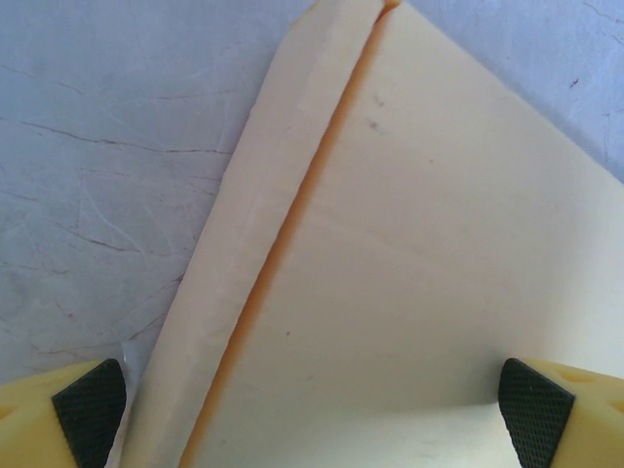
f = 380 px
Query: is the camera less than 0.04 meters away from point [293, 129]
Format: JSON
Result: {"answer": false}
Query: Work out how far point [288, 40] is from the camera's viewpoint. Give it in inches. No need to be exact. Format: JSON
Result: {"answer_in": 3}
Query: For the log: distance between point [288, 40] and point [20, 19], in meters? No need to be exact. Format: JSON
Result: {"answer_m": 0.05}
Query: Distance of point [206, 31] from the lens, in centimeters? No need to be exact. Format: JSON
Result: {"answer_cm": 8}
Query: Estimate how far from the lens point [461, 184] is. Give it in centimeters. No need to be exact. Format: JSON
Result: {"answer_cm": 10}
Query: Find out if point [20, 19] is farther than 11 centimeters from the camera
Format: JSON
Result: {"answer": false}
